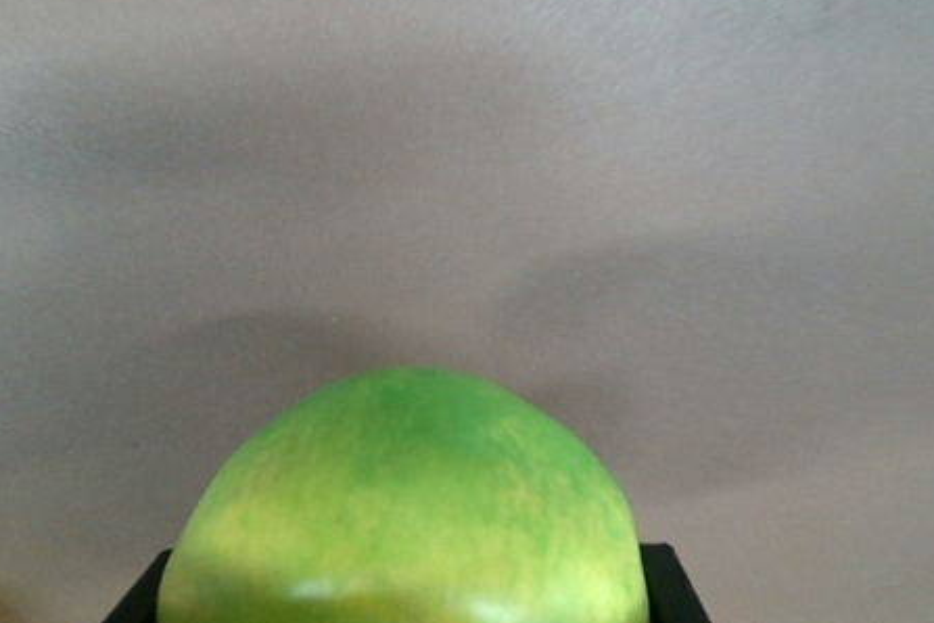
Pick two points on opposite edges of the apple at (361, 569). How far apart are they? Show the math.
Real size ≈ 7.3 cm
Opposite edges: (166, 569), (640, 569)
Size in pixels = 640 − 166 = 474 px
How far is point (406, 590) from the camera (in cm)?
10.8
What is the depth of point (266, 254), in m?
0.220
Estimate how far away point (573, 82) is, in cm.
21.0
